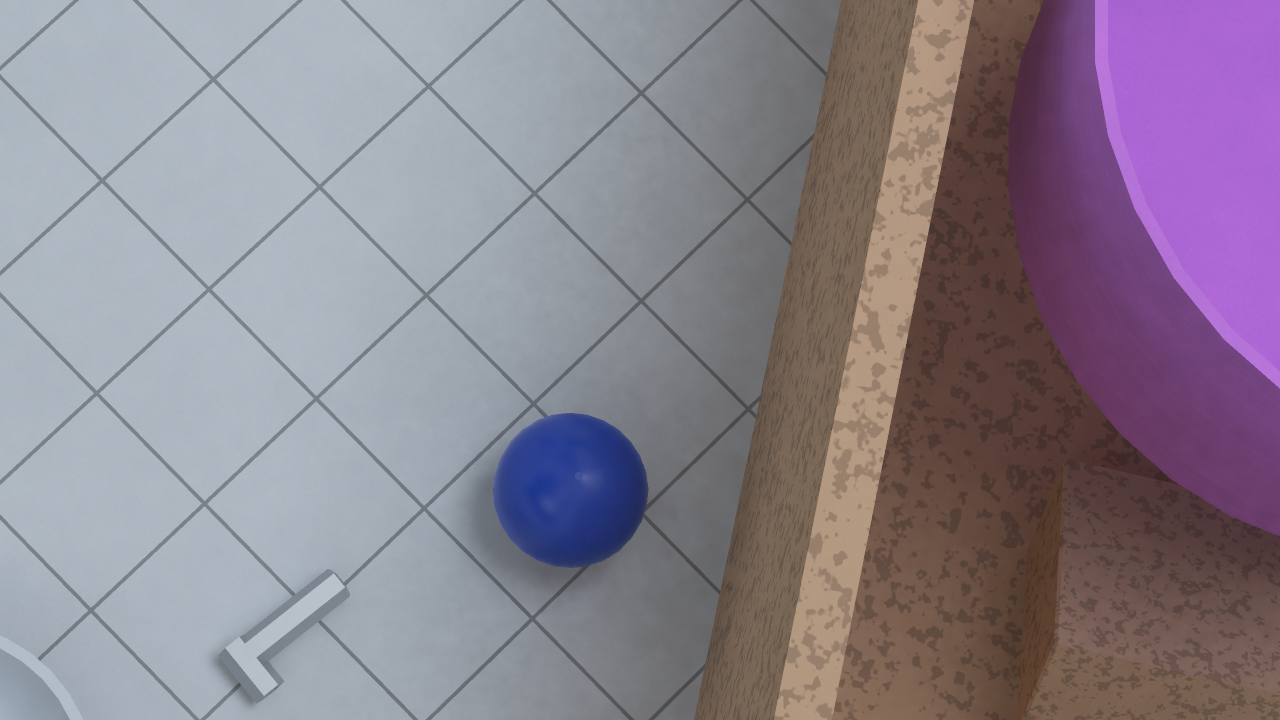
- Along the viewing direction, how far away is the spot at pixel (20, 31)?
- Approximately 118.3 centimetres
- How far is the hex key @ (280, 634) from the spot at pixel (1037, 533)?
- Approximately 19.9 centimetres
- For the log: distance between the ball @ (570, 490) and the spot at pixel (1035, 185)?
- Approximately 14.7 centimetres
- How far apart, point to point, are the spot at pixel (20, 31) and the spot at pixel (429, 149)?
- Approximately 11.2 centimetres
- I want to know how far the spot at pixel (1037, 533) is from the camera.
- Approximately 117.3 centimetres
- If you measured straight from the spot at pixel (622, 447) to the spot at pixel (1074, 17) with a ruler, what would you get?
- Approximately 18.8 centimetres
